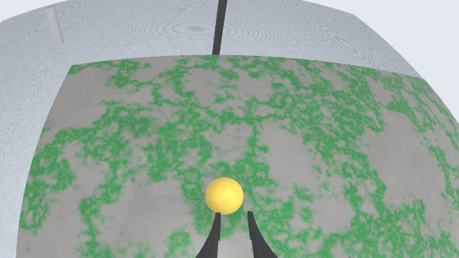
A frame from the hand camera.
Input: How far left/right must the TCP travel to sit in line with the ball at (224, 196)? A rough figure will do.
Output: left: 9 mm
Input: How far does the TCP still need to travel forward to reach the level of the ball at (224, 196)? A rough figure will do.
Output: about 44 mm
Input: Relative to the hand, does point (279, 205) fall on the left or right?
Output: right
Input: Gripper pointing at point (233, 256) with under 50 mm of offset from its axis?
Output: no
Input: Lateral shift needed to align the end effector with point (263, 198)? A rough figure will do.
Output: right: 36 mm
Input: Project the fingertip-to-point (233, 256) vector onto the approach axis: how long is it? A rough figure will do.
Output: about 28 mm
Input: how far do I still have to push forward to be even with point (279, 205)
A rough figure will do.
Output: about 79 mm
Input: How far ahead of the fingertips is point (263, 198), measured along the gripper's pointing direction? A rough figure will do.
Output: about 83 mm
